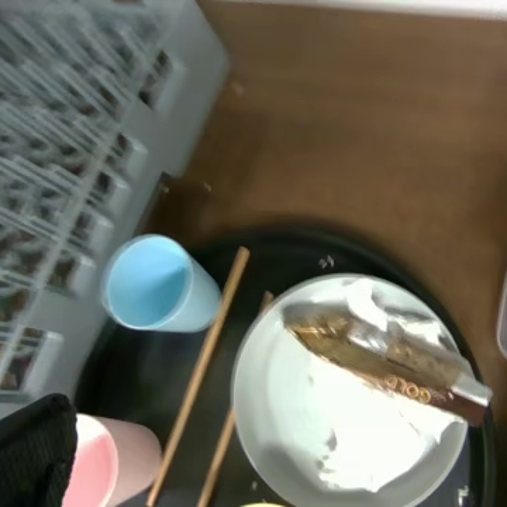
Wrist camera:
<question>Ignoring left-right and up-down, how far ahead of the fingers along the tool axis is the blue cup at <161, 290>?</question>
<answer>about 0.281 m</answer>
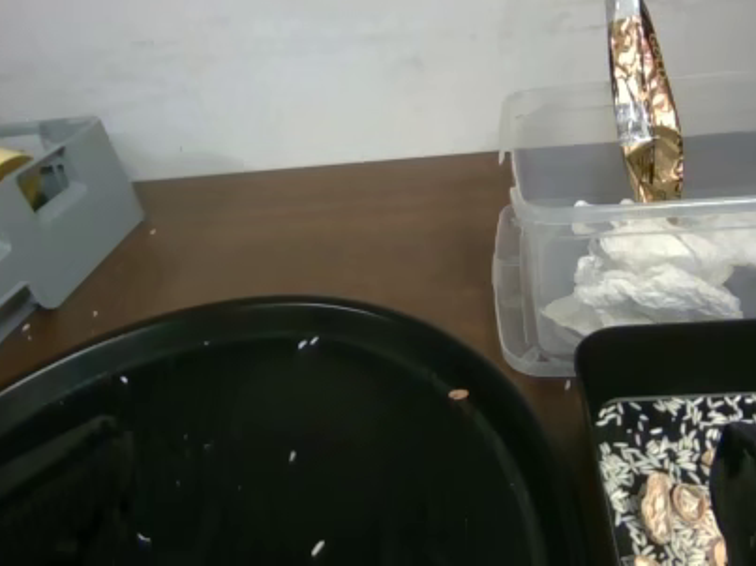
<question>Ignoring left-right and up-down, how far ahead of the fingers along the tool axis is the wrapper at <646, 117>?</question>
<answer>about 0.332 m</answer>
